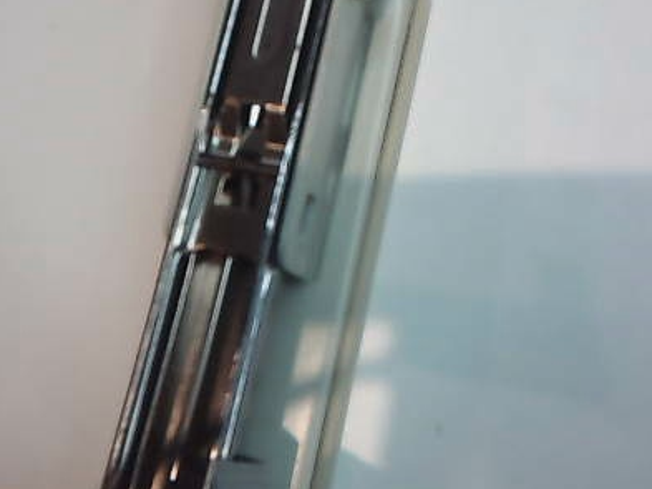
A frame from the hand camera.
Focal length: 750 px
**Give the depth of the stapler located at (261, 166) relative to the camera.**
4.2 in.

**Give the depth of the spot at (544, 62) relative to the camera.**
5.2 in.

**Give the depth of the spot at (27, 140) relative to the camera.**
5.8 in.

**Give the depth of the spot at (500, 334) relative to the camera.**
5.0 in.

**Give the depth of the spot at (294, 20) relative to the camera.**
4.3 in.

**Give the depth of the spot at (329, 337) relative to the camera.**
5.0 in.

